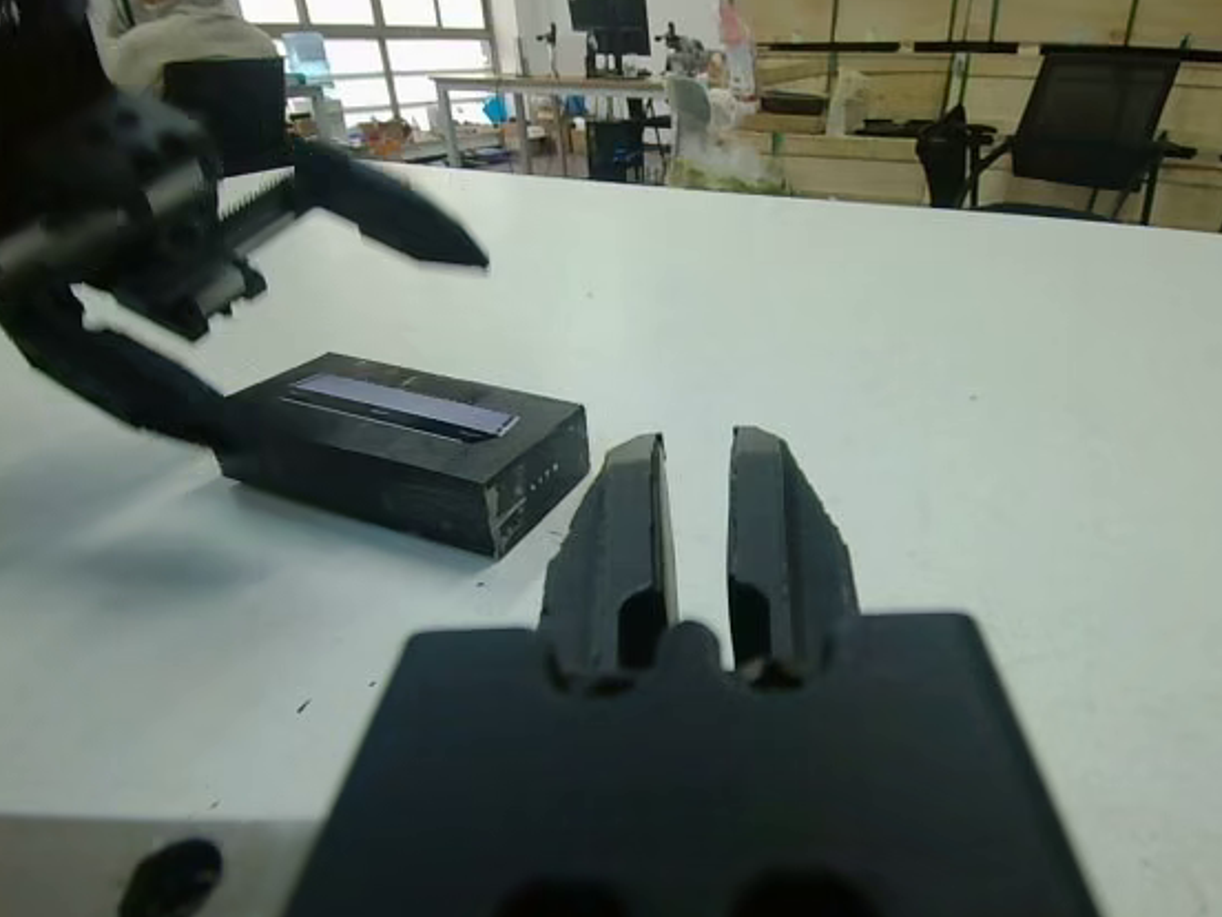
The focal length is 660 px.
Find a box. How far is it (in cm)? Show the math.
Position in the image: (454, 461)
Edges: (230, 411), (569, 488)
Apparent size = √((569 - 230)² + (488 - 411)²) = 348 px
Physical size ≈ 11.0 cm
Distance from the camera = focal length · physical size / apparent size = 660 · 11.0 / 348 = 20.9 cm
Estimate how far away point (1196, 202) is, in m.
2.145
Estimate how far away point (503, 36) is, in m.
4.227
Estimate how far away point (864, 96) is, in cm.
249.3
